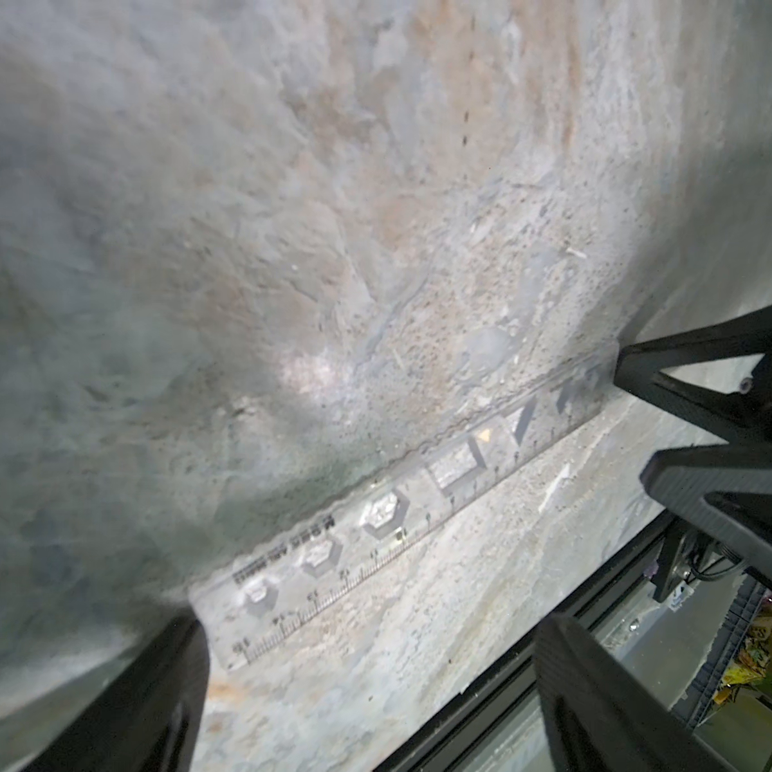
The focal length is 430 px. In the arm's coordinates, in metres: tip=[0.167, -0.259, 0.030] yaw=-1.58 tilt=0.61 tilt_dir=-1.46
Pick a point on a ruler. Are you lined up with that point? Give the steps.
Ruler: pixel (252, 604)
Spot straight below the gripper: (317, 566)
Error right in the image ~ -0.018 m
Error up in the image ~ -0.002 m
Image right, in the arm's axes = (cos(yaw), sin(yaw)) = (cos(-1.58), sin(-1.58)) = (-0.009, -1.000)
Image up, in the arm's axes = (-sin(yaw), cos(yaw)) = (1.000, -0.009)
Move = error right * image right + error up * image up = -0.018 * (-0.009, -1.000) + (-0.002) * (1.000, -0.009) = (-0.002, 0.018) m
New position = tip + move = (0.167, -0.259) + (-0.002, 0.018) = (0.165, -0.241) m
Length of the move = sqrt((-0.002)**2 + 0.018**2) = 0.018 m
Lined up (within 0.02 m)? 0.018 < 0.02, so yes
